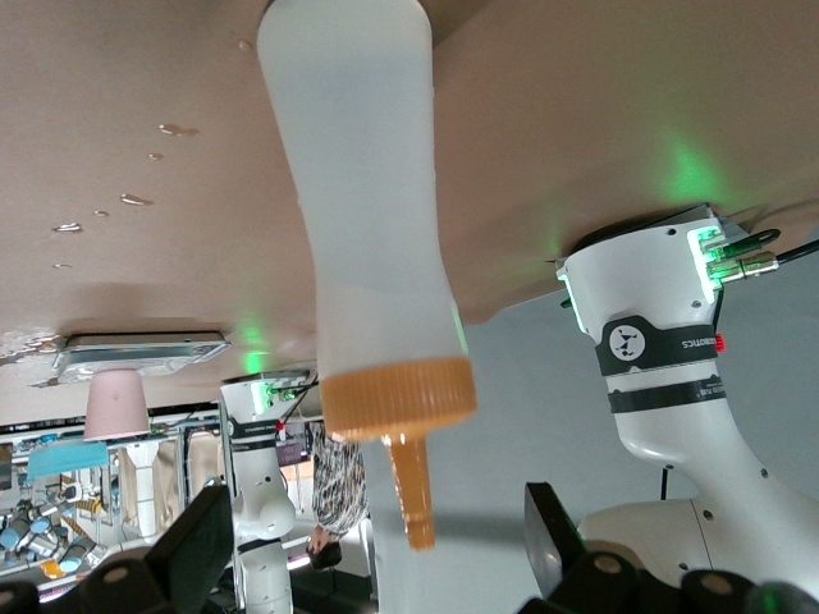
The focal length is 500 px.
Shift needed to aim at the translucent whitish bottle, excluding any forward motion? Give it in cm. left by 1.2, then up by 14.2
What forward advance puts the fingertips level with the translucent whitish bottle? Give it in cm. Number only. 2.0
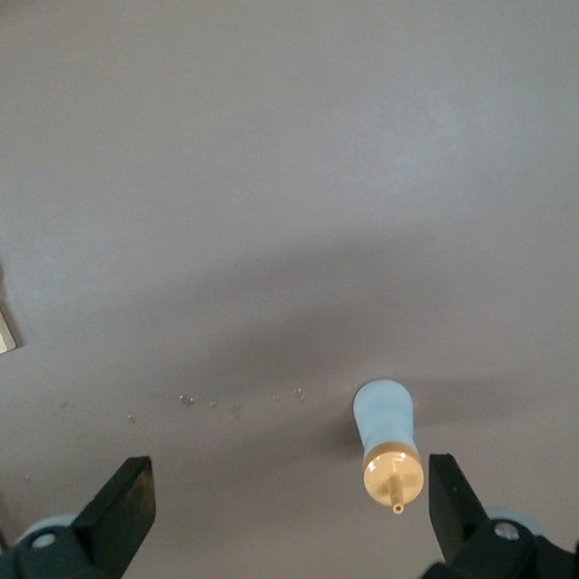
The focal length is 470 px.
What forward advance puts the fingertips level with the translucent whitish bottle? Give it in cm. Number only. 30.3
